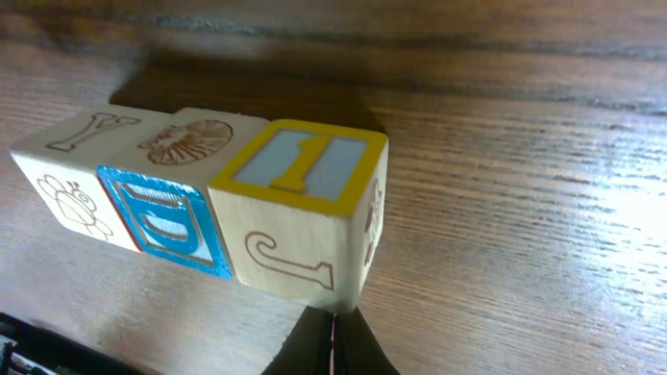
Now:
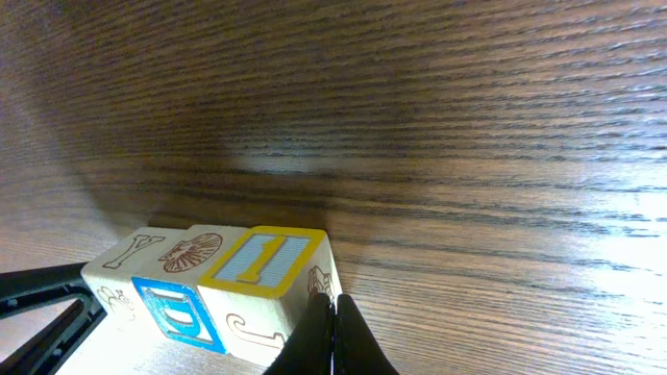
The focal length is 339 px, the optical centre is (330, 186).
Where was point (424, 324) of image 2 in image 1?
[459, 187]
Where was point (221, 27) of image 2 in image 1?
out of view
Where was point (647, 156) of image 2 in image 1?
out of view
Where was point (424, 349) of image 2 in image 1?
[447, 225]
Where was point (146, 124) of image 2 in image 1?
out of view
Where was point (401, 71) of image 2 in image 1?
out of view
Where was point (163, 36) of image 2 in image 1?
out of view
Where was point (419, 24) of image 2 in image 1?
out of view
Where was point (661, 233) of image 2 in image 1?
out of view
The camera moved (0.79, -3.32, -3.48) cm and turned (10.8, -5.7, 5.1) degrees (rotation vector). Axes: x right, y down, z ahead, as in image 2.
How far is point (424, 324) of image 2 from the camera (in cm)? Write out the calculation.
Same point in image 1: (459, 187)
Lens distortion: small
Without the rotation = (459, 187) rotated by (-10.8, 5.7, -5.1) degrees = (504, 239)
Parallax in y = 239 - 324 = -85 px
Pixels from centre = 239 - 186 = 53 px
Depth = (focal length × move down - pixels from centre × move ahead) / parallax = (339 × (-3.32) - 53 × (-3.48)) / (-85) = (-1125.48 - (-184.44)) / (-85) = -941.04 / (-85) = 11.1 cm
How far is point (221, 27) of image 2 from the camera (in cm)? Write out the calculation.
Same point in image 1: out of view, so can't triangulate
Estimated depth ≈ 8.8 cm
